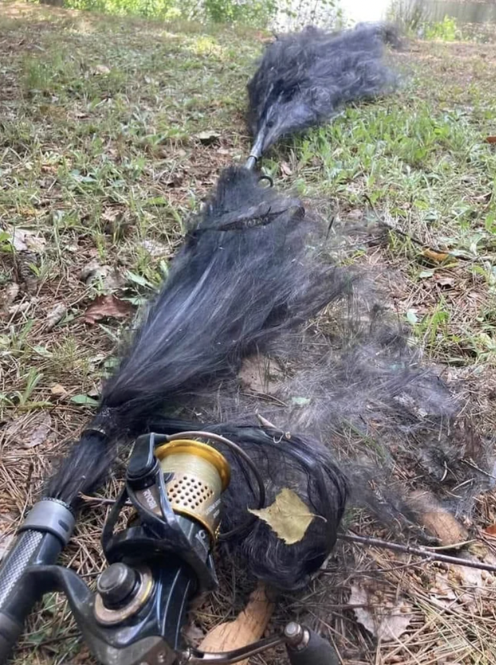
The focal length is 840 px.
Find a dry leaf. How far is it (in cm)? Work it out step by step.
Pixel: (286, 516)
Edges: (272, 504), (305, 532)
Span in pixels = sqrt((305 - 272)^2 + (532 - 504)^2) = 43 px
True span: about 2.6 cm
Distance = focal length * true span / span in pixels = 840 * 2.6 / 43 = 50.8 cm
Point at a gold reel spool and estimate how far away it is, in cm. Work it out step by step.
Pixel: (195, 480)
Edges: (178, 439), (214, 540)
Span in pixels = sqrt((214 - 178)^2 + (540 - 439)^2) = 107 px
True span: about 6.5 cm
Distance = focal length * true span / span in pixels = 840 * 6.5 / 107 = 51.0 cm
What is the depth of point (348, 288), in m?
0.751
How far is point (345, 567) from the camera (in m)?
0.537
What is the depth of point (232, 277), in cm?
72.4
